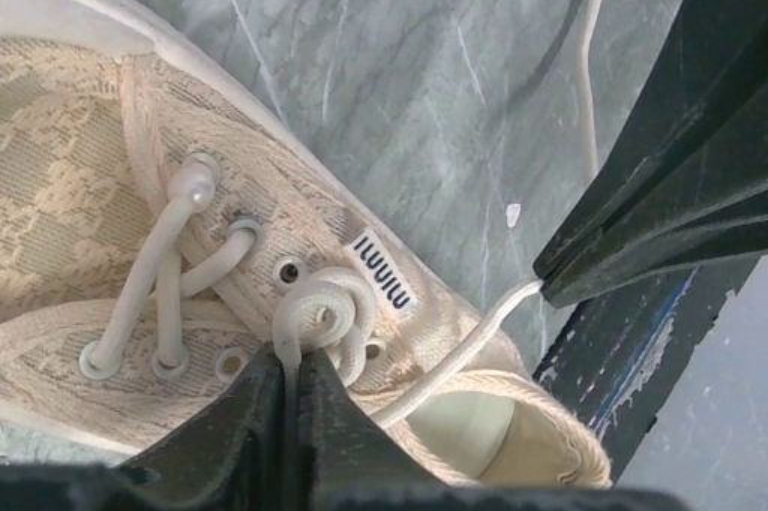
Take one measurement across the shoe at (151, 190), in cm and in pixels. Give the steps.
Actual size ≈ 8.8 cm
Edges: (72, 437), (197, 49)
Apparent size = √((197 − 72)² + (437 − 49)²) = 408 px
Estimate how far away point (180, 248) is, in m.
0.14
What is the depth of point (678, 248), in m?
0.16
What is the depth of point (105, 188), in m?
0.14
